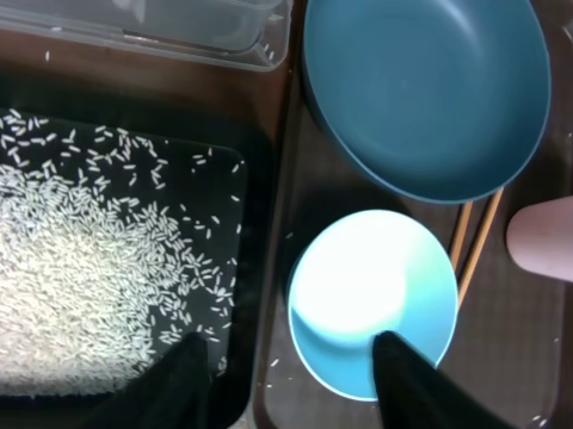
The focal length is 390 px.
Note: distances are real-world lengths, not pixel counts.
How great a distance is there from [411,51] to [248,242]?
0.675 ft

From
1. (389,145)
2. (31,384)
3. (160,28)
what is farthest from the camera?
(389,145)

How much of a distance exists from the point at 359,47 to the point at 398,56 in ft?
0.114

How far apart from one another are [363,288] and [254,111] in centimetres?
15.4

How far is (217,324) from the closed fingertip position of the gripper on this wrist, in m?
0.178

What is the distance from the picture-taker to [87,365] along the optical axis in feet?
0.774

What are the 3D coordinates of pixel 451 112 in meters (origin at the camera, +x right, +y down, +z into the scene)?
(0.138, -0.085, 0.323)

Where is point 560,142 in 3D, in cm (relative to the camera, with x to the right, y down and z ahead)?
(25.9, -6.8, 36.3)

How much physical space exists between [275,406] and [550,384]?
257 mm

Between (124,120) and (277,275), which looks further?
(277,275)

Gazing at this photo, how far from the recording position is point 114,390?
24.0cm

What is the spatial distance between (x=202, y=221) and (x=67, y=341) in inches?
4.31

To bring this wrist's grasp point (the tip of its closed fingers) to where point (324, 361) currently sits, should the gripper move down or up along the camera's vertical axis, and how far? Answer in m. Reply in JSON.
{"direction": "down", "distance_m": 0.065}

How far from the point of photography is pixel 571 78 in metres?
0.371

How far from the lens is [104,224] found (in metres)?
0.244

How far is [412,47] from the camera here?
1.041ft

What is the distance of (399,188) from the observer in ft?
0.863

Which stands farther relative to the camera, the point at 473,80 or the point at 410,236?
the point at 473,80

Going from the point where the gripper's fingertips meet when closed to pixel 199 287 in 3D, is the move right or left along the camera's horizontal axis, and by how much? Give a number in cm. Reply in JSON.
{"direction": "left", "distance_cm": 5.7}

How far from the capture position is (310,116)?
0.954ft

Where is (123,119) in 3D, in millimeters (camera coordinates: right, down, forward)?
(-102, -60, 243)

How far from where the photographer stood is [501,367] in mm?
330

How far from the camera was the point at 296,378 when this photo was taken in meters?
0.278

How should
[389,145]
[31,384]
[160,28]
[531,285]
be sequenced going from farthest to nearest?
[531,285] → [389,145] → [160,28] → [31,384]

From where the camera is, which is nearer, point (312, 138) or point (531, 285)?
point (312, 138)

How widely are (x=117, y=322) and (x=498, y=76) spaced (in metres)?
0.343

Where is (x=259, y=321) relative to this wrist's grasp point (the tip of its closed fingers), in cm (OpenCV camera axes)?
(-1.6, 3.5, 15.4)
